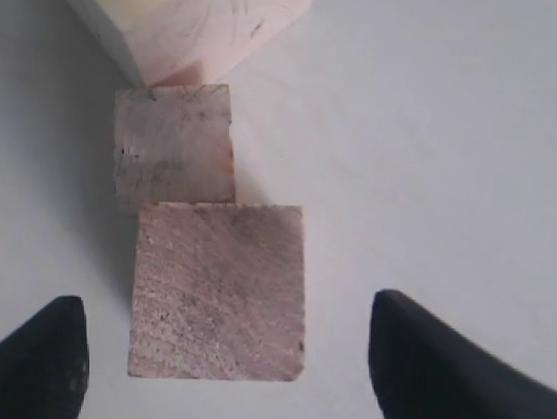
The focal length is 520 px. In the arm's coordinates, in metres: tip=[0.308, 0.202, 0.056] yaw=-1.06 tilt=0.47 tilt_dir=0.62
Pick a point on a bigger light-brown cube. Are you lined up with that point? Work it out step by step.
Bigger light-brown cube: at (219, 292)
Where the gripper would land: (230, 318)
Offset right in the image: about -0.003 m
Offset up in the image: about 0.006 m
Image right, in the arm's axes = (cos(yaw), sin(yaw)) = (cos(-1.06), sin(-1.06)) = (0.489, -0.872)
Image up, in the arm's axes = (-sin(yaw), cos(yaw)) = (0.872, 0.489)
Move = offset right * image right + offset up * image up = -0.003 * (0.489, -0.872) + 0.006 * (0.872, 0.489) = (0.004, 0.006) m
New position = tip + move = (0.308, 0.202) + (0.004, 0.006) = (0.312, 0.208) m
Length of the move = sqrt(0.004^2 + 0.006^2) = 0.007 m
Lined up (within 0.02 m)? 0.007 < 0.02, so yes
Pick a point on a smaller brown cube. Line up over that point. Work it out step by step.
Smaller brown cube: at (173, 144)
Where the gripper would land: (230, 318)
Offset right in the image: about -0.019 m
Offset up in the image: about 0.051 m
Image right, in the arm's axes = (cos(yaw), sin(yaw)) = (cos(-1.06), sin(-1.06)) = (0.489, -0.872)
Image up, in the arm's axes = (-sin(yaw), cos(yaw)) = (0.872, 0.489)
Move = offset right * image right + offset up * image up = -0.019 * (0.489, -0.872) + 0.051 * (0.872, 0.489) = (0.035, 0.042) m
New position = tip + move = (0.308, 0.202) + (0.035, 0.042) = (0.343, 0.244) m
Length of the move = sqrt(0.035^2 + 0.042^2) = 0.055 m
Lined up before the move (within 0.02 m)? 0.055 >= 0.02, so no
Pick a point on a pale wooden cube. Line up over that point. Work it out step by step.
Pale wooden cube: at (214, 8)
Where the gripper would land: (230, 318)
Offset right in the image: about -0.006 m
Offset up in the image: about 0.089 m
Image right, in the arm's axes = (cos(yaw), sin(yaw)) = (cos(-1.06), sin(-1.06)) = (0.489, -0.872)
Image up, in the arm's axes = (-sin(yaw), cos(yaw)) = (0.872, 0.489)
Move = offset right * image right + offset up * image up = -0.006 * (0.489, -0.872) + 0.089 * (0.872, 0.489) = (0.075, 0.049) m
New position = tip + move = (0.308, 0.202) + (0.075, 0.049) = (0.383, 0.251) m
Length of the move = sqrt(0.075^2 + 0.049^2) = 0.090 m
Lined up before the move (within 0.02 m)? 0.090 >= 0.02, so no
